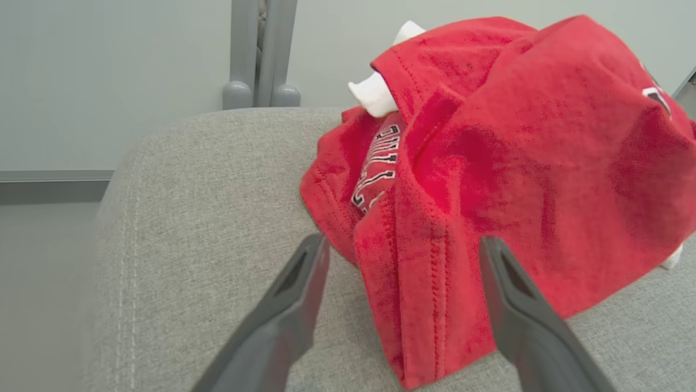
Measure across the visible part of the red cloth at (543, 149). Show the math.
Actual size ≈ 14.8 cm
Opposite edges: (343, 255), (658, 89)
Size in the image = sqrt((658 - 343)^2 + (255 - 89)^2) = 356 px
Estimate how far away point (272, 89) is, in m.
0.560
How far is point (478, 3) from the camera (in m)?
0.572
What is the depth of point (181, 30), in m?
0.467
